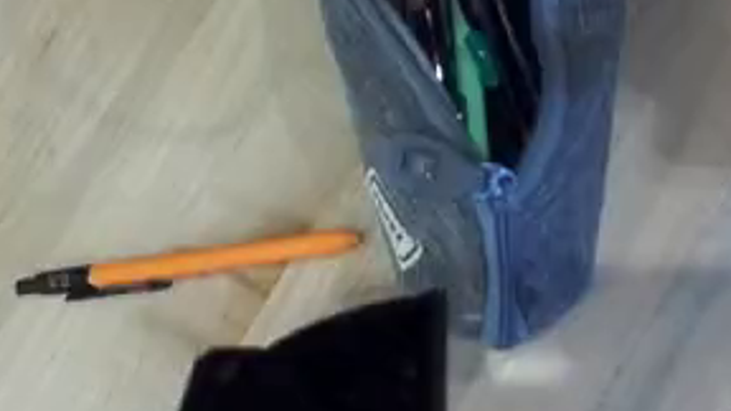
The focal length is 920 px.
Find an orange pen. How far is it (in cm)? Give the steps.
Position in the image: (133, 275)
Endpoints: (19, 293), (358, 241)
Size in pixels = √((358 − 19)² + (293 − 241)²) = 343 px
Physical size ≈ 14.4 cm
Distance from the camera = focal length × physical size ÷ size in pixels = 920 × 14.4 ÷ 343 = 38.6 cm
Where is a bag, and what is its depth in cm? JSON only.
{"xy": [488, 224], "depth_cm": 29.9}
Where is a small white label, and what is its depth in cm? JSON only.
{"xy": [402, 244], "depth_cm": 34.3}
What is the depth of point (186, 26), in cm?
40.4
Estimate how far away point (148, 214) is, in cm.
39.5
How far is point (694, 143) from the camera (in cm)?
38.2
